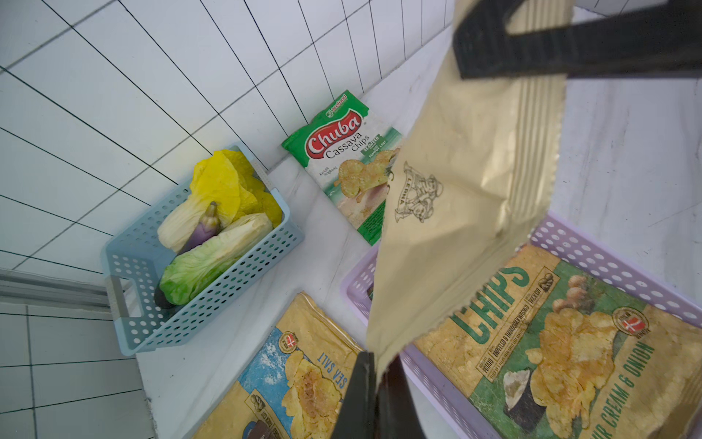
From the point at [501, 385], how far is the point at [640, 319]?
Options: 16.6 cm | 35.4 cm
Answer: 16.6 cm
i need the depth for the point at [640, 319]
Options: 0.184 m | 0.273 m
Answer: 0.273 m
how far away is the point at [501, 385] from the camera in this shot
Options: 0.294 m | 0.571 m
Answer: 0.294 m
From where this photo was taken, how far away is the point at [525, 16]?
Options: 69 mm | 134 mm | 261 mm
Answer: 69 mm
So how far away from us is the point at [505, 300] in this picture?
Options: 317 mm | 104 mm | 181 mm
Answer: 317 mm
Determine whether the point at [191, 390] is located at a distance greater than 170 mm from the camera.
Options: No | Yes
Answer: Yes
